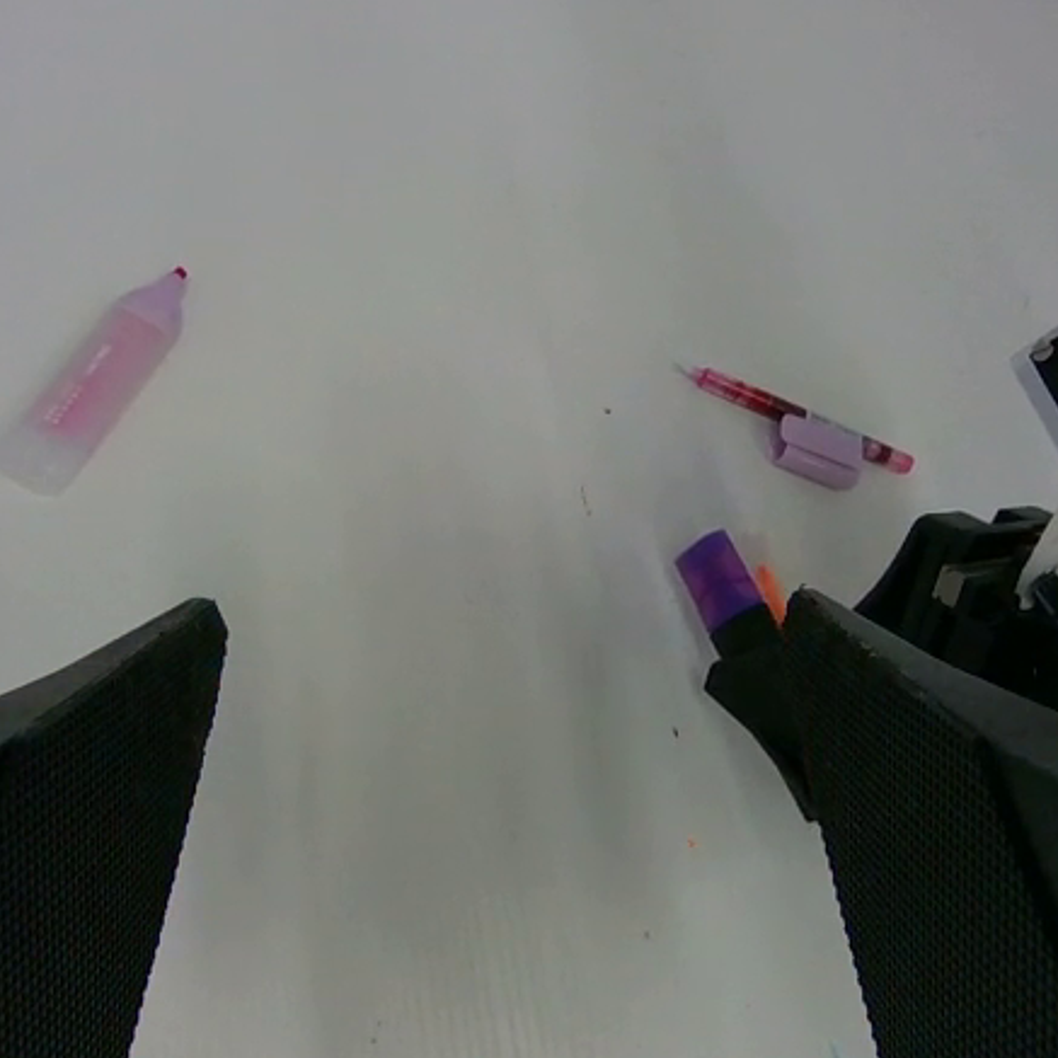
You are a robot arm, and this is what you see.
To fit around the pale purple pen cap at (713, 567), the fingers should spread 0.02 m.
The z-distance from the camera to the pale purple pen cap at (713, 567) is 0.37 m.
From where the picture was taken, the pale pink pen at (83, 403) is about 0.33 m away.
